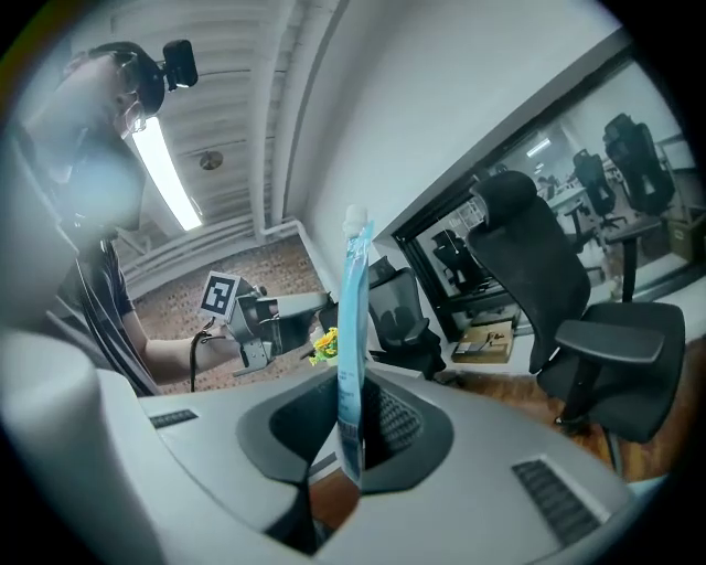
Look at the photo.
Please report the distance between the lens and the surface at (x=275, y=259). (in feet) Digits only. 7.8
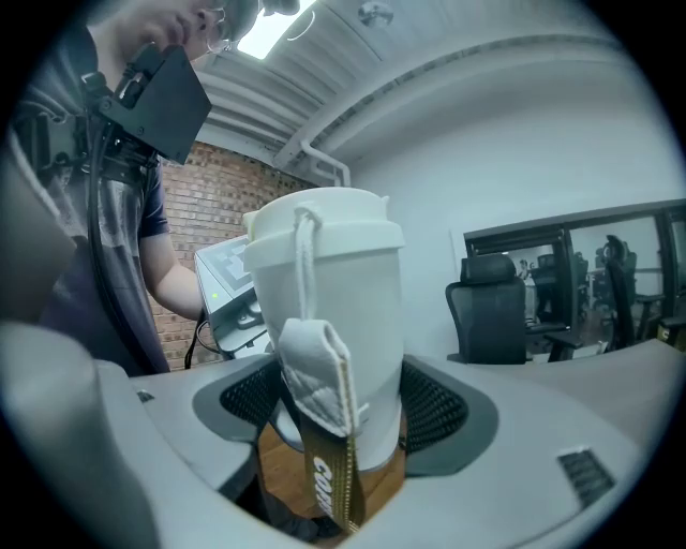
Please report the distance between the lens and the surface at (x=271, y=177). (in feet) Digits only. 4.6
